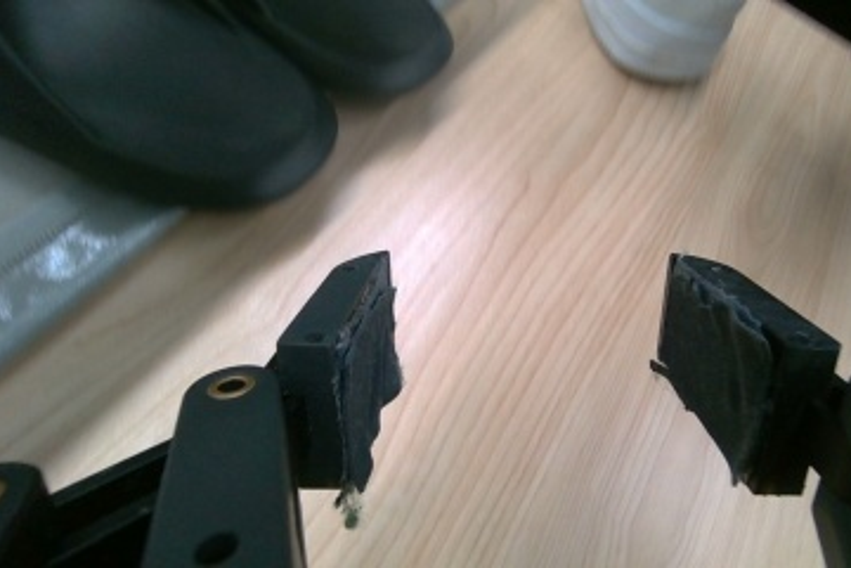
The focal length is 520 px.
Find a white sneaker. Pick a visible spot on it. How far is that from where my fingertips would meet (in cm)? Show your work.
Where the fingertips would meet: at (523, 293), depth ≈ 11.2 cm
White sneaker: at (660, 36), depth ≈ 31.1 cm
Forward = object depth − fingertip depth = 31.1 − 11.2 = 19.9 cm
Right of the fingertips ≈ 10.2 cm
Down from the fingertips ≈ -15.3 cm
Distance = √(forward² + right² + down²) = √(19.9² + 10.2² + (-15.3)²) = 27.1 cm
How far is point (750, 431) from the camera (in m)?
0.077
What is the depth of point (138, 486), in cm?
6.5
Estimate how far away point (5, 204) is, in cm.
19.8
